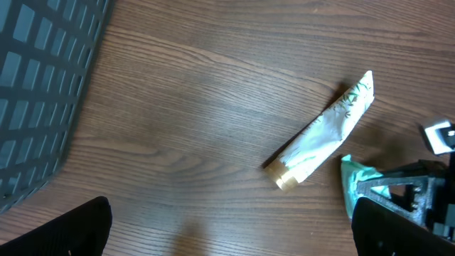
<question>gripper has to go right for the grey plastic basket at x=51, y=28?</question>
<answer>no</answer>
<question>How much up-down offset separates the grey plastic basket at x=51, y=28 from the TCP's approach line in the tool frame in centimetres? Answer in a sentence.</question>
<answer>Looking through the wrist camera, the vertical separation between the gripper's forward line and the grey plastic basket at x=51, y=28 is 6.2 centimetres up.</answer>
<question>How far ahead, along the approach direction, is the grey plastic basket at x=51, y=28 from the gripper fingers in centimetres? Answer in a sentence.</question>
<answer>To be level with the grey plastic basket at x=51, y=28, the gripper must still advance 15.9 centimetres.</answer>
